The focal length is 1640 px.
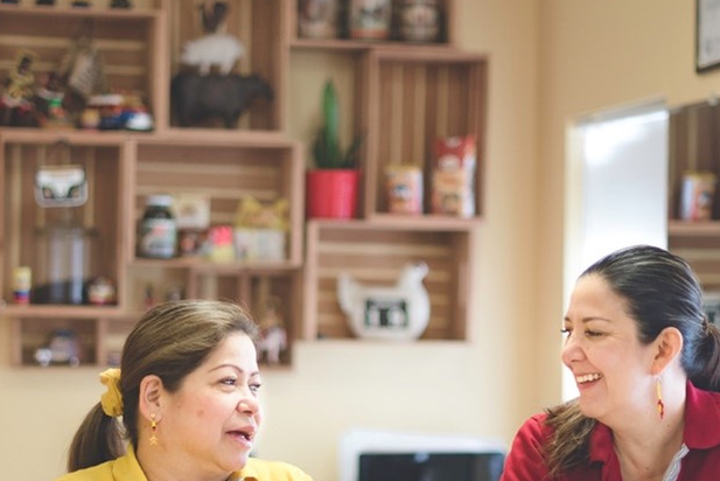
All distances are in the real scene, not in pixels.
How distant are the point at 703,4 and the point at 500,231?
135 centimetres

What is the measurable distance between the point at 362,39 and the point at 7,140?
1.16 m

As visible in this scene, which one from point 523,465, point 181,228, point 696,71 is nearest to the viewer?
point 523,465

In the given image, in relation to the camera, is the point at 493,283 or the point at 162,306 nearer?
the point at 162,306

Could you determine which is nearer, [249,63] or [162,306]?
[162,306]

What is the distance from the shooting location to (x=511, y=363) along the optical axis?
5.50 meters

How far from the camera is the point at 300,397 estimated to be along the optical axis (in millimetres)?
5328

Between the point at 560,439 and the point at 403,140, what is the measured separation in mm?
3096

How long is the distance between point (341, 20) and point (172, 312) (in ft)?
10.1

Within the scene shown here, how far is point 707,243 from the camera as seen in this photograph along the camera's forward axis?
13.9 ft

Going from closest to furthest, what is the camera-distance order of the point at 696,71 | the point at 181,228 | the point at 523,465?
the point at 523,465 → the point at 696,71 → the point at 181,228

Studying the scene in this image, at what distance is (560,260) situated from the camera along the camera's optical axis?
523cm

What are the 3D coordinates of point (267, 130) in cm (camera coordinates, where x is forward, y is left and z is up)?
(535, 30, 36)

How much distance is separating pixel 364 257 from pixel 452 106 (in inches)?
23.0

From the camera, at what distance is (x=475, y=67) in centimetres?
544

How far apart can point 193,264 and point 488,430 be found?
1164mm

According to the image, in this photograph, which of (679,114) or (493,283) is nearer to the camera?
(679,114)

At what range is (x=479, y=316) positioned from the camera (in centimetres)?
548

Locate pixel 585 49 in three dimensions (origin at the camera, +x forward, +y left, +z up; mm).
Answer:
(5133, -698, 589)

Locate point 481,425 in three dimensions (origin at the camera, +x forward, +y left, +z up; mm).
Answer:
(5463, -407, -620)

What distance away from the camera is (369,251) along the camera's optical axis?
213 inches

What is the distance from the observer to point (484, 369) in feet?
18.0

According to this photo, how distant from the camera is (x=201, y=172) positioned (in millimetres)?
5293
